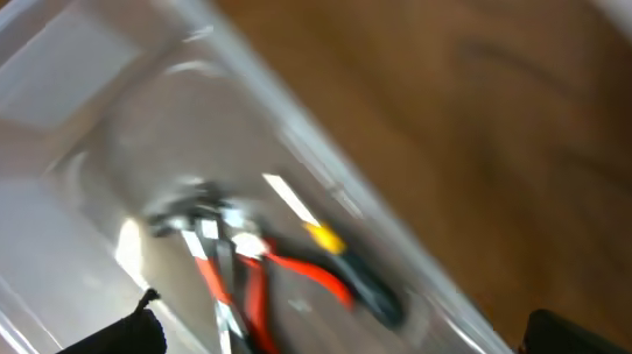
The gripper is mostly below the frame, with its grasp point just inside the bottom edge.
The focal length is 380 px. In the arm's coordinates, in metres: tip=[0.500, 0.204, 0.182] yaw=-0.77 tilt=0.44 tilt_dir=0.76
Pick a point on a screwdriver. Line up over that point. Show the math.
Screwdriver: pixel (350, 269)
Spot straight below the gripper: (337, 254)
Offset right in the image: about 0.009 m
Offset up in the image: about -0.011 m
Image right, in the arm's axes = (cos(yaw), sin(yaw)) = (cos(-0.77), sin(-0.77)) = (0.718, -0.696)
Image up, in the arm's axes = (-sin(yaw), cos(yaw)) = (0.696, 0.718)
Move = offset right * image right + offset up * image up = 0.009 * (0.718, -0.696) + (-0.011) * (0.696, 0.718) = (-0.001, -0.014) m
Goal = tip + move = (0.500, 0.204) + (-0.001, -0.014) = (0.499, 0.190) m
Distance to move = sqrt((-0.001)^2 + (-0.014)^2) = 0.014 m
Lined up before the move (within 0.02 m)? 0.014 < 0.02, so yes
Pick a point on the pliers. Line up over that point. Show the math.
Pliers: pixel (258, 304)
Spot straight below the gripper: (337, 254)
Offset right in the image: about -0.059 m
Offset up in the image: about -0.039 m
Image right, in the arm's axes = (cos(yaw), sin(yaw)) = (cos(-0.77), sin(-0.77)) = (0.718, -0.696)
Image up, in the arm's axes = (-sin(yaw), cos(yaw)) = (0.696, 0.718)
Move = offset right * image right + offset up * image up = -0.059 * (0.718, -0.696) + (-0.039) * (0.696, 0.718) = (-0.070, 0.013) m
Goal = tip + move = (0.500, 0.204) + (-0.070, 0.013) = (0.430, 0.217) m
Distance to move = sqrt((-0.070)^2 + 0.013^2) = 0.071 m
Lined up before the move (within 0.02 m)? 0.071 >= 0.02, so no
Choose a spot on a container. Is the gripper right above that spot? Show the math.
Container: pixel (41, 124)
Spot straight below the gripper: (337, 254)
Offset right in the image: about -0.202 m
Offset up in the image: about 0.091 m
Image right, in the arm's axes = (cos(yaw), sin(yaw)) = (cos(-0.77), sin(-0.77)) = (0.718, -0.696)
Image up, in the arm's axes = (-sin(yaw), cos(yaw)) = (0.696, 0.718)
Move = offset right * image right + offset up * image up = -0.202 * (0.718, -0.696) + 0.091 * (0.696, 0.718) = (-0.082, 0.206) m
Goal = tip + move = (0.500, 0.204) + (-0.082, 0.206) = (0.418, 0.410) m
Distance to move = sqrt((-0.082)^2 + 0.206^2) = 0.222 m
Lined up (within 0.02 m)? 0.222 >= 0.02, so no
